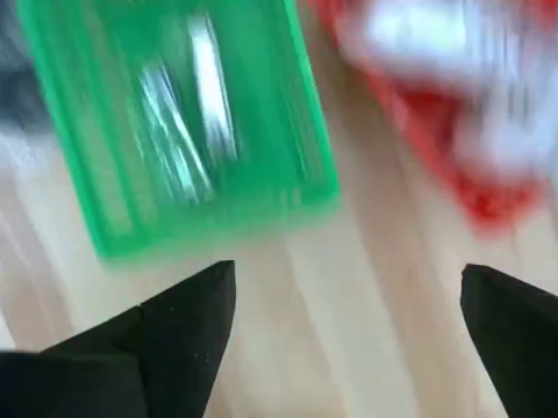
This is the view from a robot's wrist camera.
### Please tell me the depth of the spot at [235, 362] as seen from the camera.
~23.5 centimetres

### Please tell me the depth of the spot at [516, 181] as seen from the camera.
~15.4 centimetres

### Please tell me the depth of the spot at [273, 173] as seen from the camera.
~22.0 centimetres

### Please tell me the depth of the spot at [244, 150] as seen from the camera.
~22.0 centimetres

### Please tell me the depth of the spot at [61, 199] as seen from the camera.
~23.5 centimetres

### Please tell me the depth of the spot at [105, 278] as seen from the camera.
~23.7 centimetres

